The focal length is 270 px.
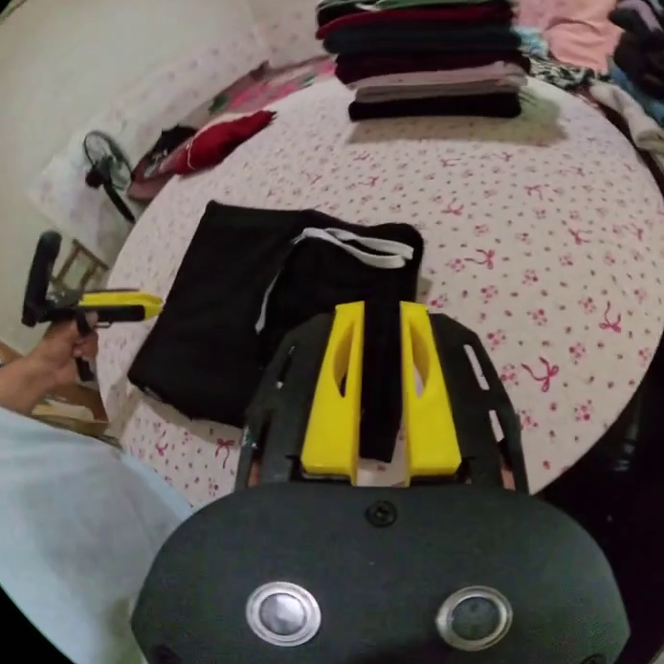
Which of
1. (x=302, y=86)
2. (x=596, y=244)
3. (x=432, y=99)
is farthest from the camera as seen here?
(x=302, y=86)

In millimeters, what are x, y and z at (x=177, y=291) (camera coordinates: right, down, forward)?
(-268, -63, 423)

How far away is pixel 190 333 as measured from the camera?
361mm

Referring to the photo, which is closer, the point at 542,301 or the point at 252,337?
the point at 542,301

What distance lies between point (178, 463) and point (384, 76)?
757 mm

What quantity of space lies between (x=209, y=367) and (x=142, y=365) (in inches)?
6.36

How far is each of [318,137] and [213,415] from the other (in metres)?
0.618

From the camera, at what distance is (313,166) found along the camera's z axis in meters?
0.477

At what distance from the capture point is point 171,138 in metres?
1.563

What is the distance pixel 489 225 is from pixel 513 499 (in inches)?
12.76

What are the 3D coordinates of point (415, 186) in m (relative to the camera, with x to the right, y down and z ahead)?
(0.120, -0.218, 0.347)

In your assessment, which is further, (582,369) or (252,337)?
(252,337)

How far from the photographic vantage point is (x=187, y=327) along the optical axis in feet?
1.212

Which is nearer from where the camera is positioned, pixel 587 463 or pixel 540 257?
pixel 587 463

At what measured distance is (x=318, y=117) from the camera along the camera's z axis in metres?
0.614

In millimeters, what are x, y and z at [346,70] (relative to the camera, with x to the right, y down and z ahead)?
(5, -537, 389)

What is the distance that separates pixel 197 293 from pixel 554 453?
0.486m

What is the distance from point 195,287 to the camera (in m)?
0.402

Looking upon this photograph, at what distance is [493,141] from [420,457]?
52.3 centimetres

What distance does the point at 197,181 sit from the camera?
714 millimetres

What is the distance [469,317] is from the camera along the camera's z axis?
242mm

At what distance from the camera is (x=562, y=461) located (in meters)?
0.156

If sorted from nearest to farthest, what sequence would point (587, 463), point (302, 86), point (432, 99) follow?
1. point (587, 463)
2. point (432, 99)
3. point (302, 86)
